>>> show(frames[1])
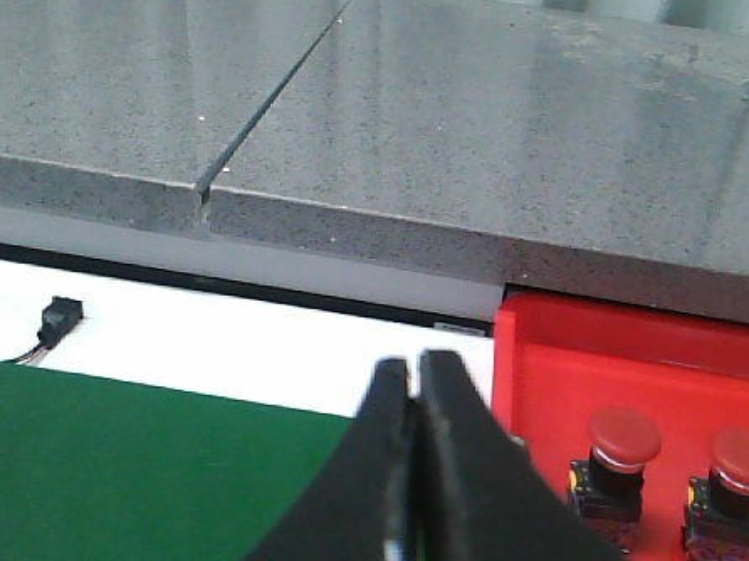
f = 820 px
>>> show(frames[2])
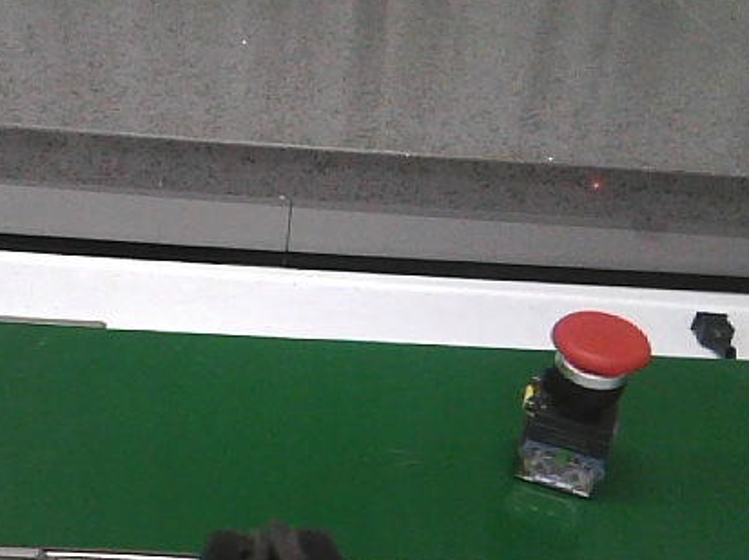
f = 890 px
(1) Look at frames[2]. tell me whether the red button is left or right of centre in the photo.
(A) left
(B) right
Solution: (B) right
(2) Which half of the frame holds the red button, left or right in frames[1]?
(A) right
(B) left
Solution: (A) right
